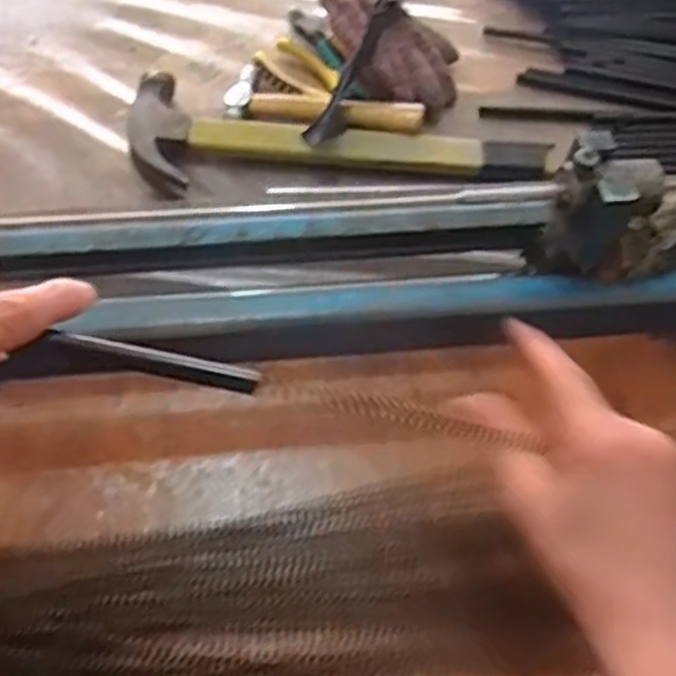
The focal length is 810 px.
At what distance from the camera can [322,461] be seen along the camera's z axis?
0.495 m

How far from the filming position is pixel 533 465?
37.2 centimetres

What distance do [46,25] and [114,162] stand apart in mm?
204

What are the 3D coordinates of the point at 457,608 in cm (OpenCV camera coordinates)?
(6.3, 14.5, 45.5)

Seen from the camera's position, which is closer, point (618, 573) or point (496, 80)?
point (618, 573)

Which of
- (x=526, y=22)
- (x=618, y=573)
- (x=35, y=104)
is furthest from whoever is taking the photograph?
(x=526, y=22)

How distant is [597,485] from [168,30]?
22.41 inches

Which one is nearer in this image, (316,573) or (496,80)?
(316,573)

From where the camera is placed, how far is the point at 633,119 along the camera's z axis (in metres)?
0.668

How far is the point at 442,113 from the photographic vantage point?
0.678 m

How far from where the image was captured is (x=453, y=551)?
1.542ft

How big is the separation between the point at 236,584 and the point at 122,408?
0.132 meters

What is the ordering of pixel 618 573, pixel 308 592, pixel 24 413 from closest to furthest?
pixel 618 573, pixel 308 592, pixel 24 413

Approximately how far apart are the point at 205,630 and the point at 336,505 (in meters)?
0.100

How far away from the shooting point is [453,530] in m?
0.476

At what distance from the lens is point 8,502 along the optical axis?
0.479 m

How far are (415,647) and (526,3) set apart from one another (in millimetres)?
601

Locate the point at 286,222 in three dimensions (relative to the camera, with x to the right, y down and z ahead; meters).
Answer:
(-0.031, -0.070, 0.480)

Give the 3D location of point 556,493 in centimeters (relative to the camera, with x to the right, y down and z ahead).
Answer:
(9.4, 6.6, 36.2)

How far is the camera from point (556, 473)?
36.4 centimetres

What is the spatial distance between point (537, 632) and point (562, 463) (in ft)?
0.437

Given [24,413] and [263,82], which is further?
[263,82]

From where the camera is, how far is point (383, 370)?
0.538 m
